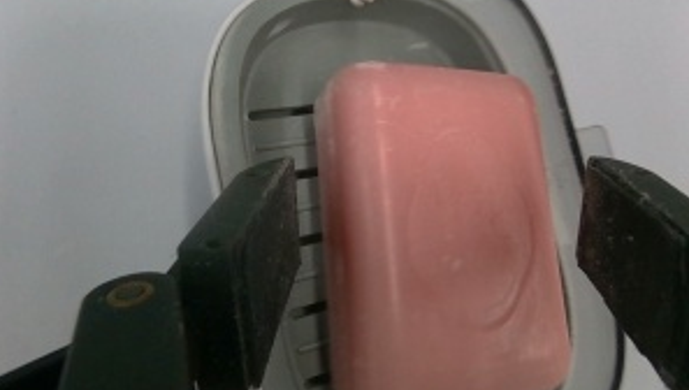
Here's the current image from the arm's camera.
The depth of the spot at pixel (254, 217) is 72 millimetres.
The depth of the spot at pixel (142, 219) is 159 millimetres.
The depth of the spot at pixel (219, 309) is 67 millimetres.
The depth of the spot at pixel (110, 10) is 166 millimetres.
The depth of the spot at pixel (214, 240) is 67 millimetres.
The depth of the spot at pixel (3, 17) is 163 millimetres.
